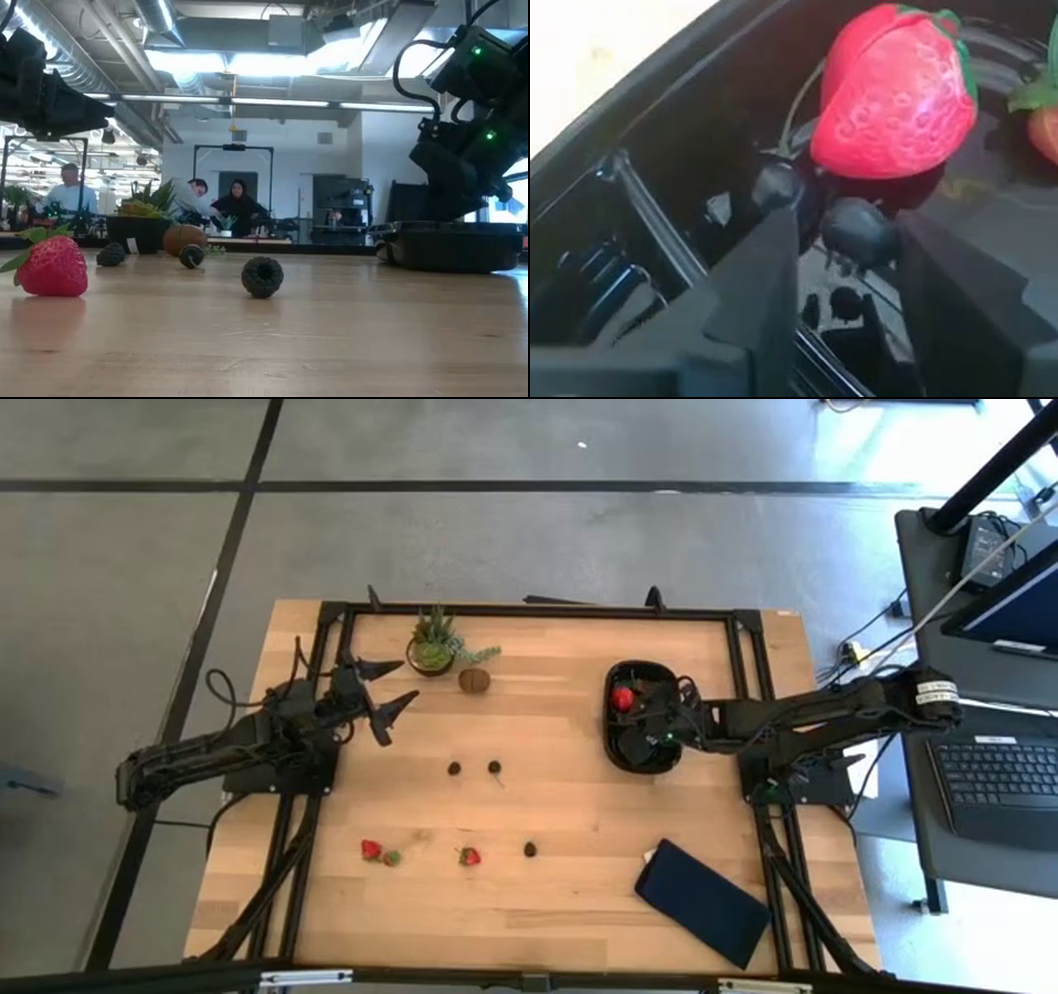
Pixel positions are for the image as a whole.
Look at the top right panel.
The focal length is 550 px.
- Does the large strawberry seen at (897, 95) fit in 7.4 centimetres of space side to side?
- Yes
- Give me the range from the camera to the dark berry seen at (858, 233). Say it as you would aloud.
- Thirteen centimetres
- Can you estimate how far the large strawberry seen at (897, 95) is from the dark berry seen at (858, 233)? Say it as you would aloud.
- Three centimetres
